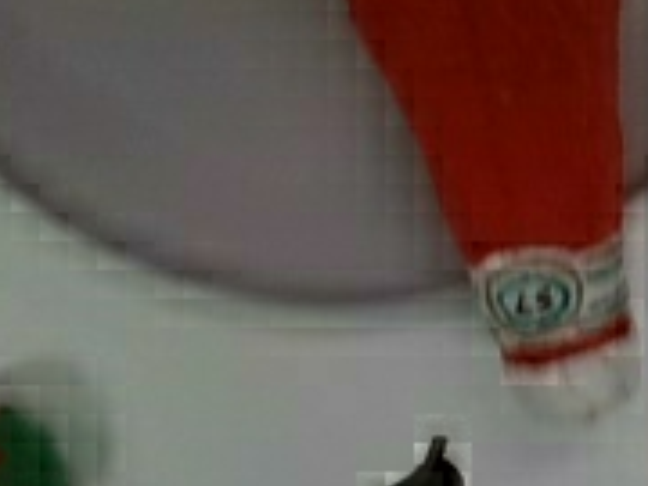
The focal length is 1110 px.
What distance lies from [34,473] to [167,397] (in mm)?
38

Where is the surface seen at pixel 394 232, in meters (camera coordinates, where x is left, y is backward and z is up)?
(-0.018, -0.284, 0.003)

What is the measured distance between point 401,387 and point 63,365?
0.087m

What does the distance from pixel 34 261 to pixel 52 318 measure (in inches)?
0.64

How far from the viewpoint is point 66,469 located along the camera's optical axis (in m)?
0.294

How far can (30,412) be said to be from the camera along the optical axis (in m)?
0.298

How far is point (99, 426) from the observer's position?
0.963 feet

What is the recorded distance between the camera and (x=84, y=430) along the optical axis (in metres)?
0.294

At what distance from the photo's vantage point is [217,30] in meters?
0.296

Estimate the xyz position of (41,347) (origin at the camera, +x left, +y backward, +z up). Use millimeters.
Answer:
(71, -300, -27)

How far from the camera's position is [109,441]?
0.293 m

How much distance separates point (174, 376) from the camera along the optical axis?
294 millimetres

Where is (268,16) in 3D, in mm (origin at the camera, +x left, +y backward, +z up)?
(14, -295, 58)

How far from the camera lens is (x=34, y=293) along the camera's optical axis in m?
0.303

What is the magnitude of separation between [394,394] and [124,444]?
6.9cm

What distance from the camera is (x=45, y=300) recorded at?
302mm
